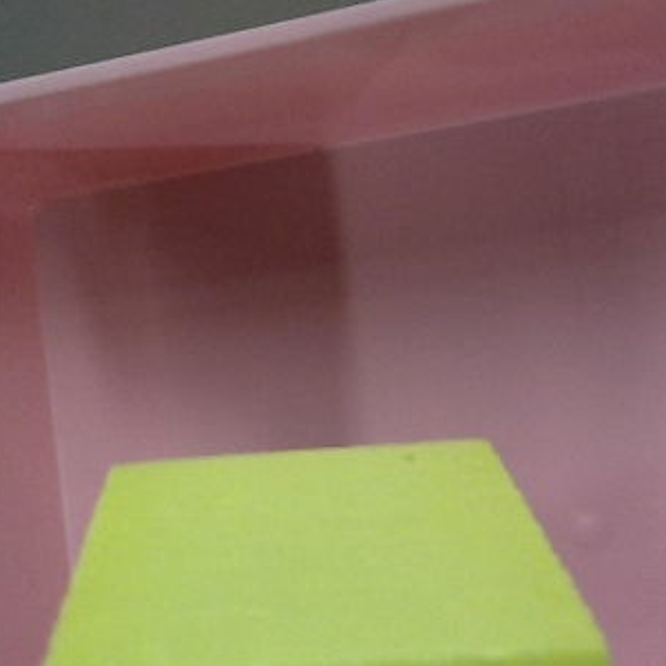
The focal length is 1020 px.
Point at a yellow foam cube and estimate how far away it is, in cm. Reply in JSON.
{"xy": [324, 583], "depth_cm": 10.1}
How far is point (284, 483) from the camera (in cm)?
12.2
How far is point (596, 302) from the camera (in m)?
0.259
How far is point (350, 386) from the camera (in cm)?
27.8
